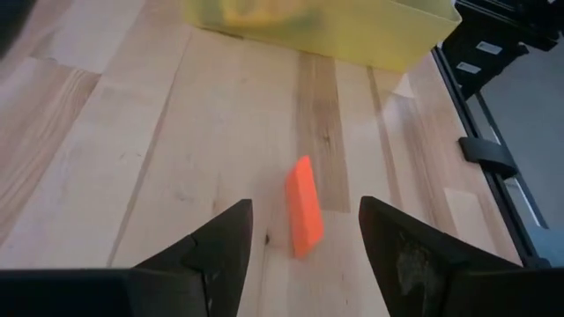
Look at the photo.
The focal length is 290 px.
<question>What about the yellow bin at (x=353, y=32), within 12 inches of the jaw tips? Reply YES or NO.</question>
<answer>YES</answer>
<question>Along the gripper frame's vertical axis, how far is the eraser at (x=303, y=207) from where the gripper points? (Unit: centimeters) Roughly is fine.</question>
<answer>Go 3 centimeters down.</answer>
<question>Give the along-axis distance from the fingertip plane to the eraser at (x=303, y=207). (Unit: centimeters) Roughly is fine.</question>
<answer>6 centimeters ahead.</answer>
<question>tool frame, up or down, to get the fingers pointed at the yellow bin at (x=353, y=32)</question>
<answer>It's up.</answer>
